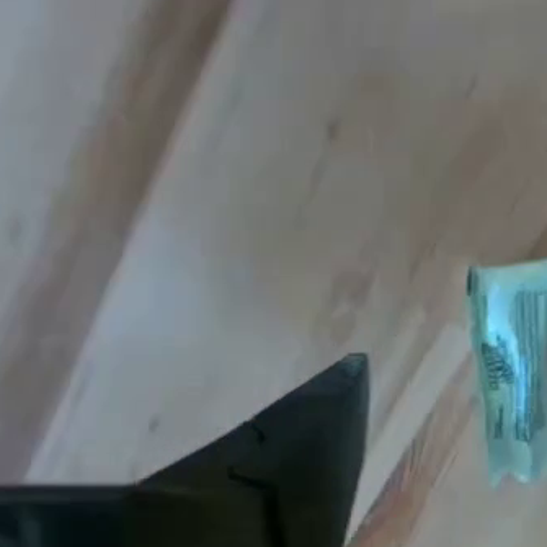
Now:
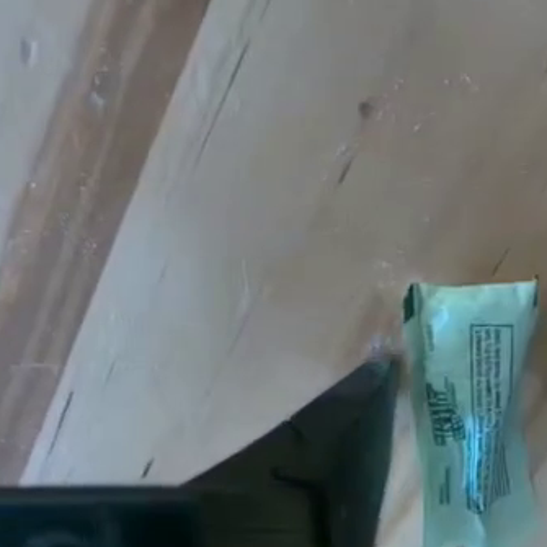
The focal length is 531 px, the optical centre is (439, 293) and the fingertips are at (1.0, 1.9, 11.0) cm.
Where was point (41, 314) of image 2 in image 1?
[65, 299]
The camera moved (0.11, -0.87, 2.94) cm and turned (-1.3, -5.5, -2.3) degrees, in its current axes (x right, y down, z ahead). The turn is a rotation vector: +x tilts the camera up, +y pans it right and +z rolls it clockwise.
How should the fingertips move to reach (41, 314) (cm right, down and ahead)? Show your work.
In image 1: (65, 299)
Lens distortion: small
Without the rotation = (65, 299) rotated by (1.3, 5.5, 2.3) degrees = (137, 274)
Parallax in x = 137 - 41 = 96 px
Pixels from centre = 137 - 439 = -302 px
Depth = (focal length · move right - pixels from centre · move ahead) / parallax = (531 · 0.11 - (-302) · 2.94) / 96 = (58.41 - (-887.88)) / 96 = 946.29 / 96 = 9.9 cm
Right of the camera = (x - centre x) · depth / focal length = (41 - 439) · 9.9 / 531 = -7.4 cm
Down from the camera = (y - centre y) · depth / focal length = (314 - 293) · 9.9 / 531 = 0.4 cm
Offset = (right, down, depth) - fingertips = (-7.4, 0.4, 9.9) - (1.0, 1.9, 11.0) = (-8.4, -1.5, -1.1) cm
Between the fingers? no
